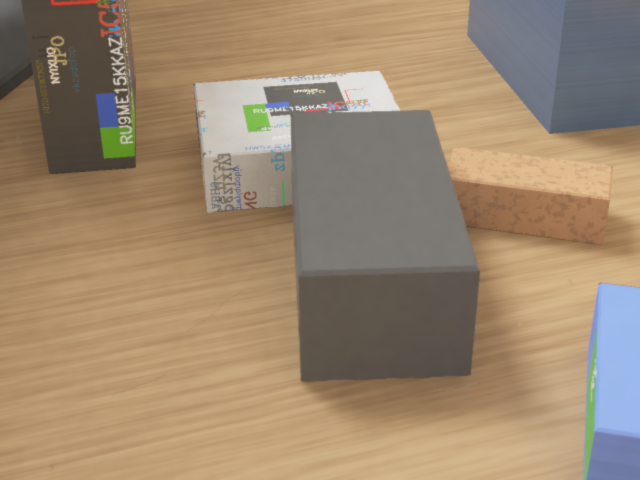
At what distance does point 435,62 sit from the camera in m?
0.563

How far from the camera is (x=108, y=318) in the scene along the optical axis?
37.3 cm

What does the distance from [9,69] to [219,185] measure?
170 mm

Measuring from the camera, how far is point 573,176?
0.413 m

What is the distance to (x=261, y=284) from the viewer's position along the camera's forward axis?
390 millimetres

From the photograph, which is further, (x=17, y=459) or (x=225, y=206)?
(x=225, y=206)

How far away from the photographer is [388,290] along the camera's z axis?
32.4 cm

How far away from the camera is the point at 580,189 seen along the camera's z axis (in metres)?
0.405

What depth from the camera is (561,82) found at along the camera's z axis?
18.83 inches

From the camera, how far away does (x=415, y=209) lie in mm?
350

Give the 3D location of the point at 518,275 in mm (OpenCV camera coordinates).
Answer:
(74, 13, 394)

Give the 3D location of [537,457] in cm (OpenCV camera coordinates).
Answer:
(6.4, 6.4, 31.4)

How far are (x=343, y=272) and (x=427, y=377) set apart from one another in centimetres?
5.1

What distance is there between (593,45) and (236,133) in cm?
16.5

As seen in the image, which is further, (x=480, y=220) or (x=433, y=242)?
(x=480, y=220)

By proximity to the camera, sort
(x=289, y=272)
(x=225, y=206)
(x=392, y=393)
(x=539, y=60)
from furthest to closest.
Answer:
(x=539, y=60) > (x=225, y=206) > (x=289, y=272) > (x=392, y=393)

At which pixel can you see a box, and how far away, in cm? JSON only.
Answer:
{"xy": [532, 194], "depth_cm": 40.7}

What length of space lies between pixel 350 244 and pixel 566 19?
189mm
